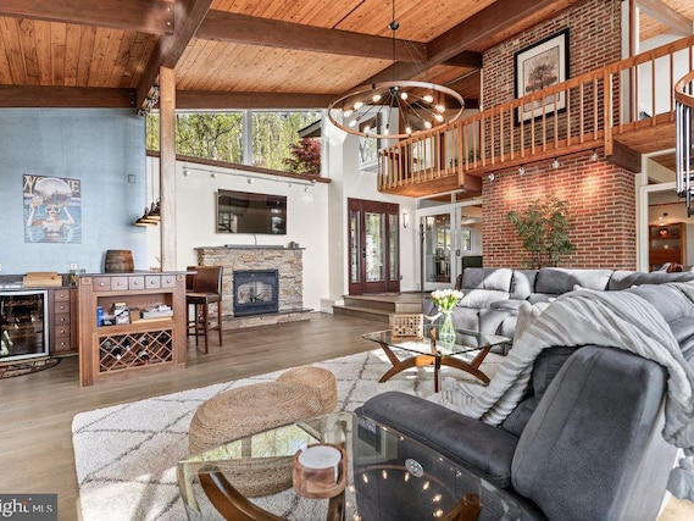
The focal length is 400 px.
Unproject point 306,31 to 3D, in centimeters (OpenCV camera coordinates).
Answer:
(-53, -308, 536)

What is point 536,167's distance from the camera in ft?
20.8

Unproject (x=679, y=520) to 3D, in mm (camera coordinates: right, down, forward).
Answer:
(1369, 1067, 1578)

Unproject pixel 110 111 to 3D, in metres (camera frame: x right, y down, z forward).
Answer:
(-3.25, -2.05, 5.64)

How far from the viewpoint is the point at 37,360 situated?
4.55 m

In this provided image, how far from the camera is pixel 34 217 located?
5.03 metres

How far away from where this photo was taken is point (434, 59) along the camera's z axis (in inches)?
246

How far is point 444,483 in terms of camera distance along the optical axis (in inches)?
45.0

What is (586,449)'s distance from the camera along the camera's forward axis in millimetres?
916

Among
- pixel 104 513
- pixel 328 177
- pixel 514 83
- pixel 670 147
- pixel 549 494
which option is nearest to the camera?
pixel 549 494

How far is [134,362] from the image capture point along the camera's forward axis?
3.95m

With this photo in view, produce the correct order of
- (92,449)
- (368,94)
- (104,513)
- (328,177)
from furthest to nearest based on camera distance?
1. (328,177)
2. (368,94)
3. (92,449)
4. (104,513)

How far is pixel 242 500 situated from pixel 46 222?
5.27 metres

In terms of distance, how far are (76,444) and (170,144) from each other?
3.18 m

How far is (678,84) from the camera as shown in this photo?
3144 mm

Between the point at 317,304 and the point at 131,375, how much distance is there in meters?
4.93

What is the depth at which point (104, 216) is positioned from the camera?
217 inches

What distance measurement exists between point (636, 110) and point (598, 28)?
1.70 meters

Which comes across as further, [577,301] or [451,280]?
[451,280]

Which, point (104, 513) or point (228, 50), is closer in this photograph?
point (104, 513)

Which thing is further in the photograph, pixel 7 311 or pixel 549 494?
pixel 7 311

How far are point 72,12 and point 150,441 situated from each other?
3.77 meters

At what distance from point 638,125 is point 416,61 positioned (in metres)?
3.28
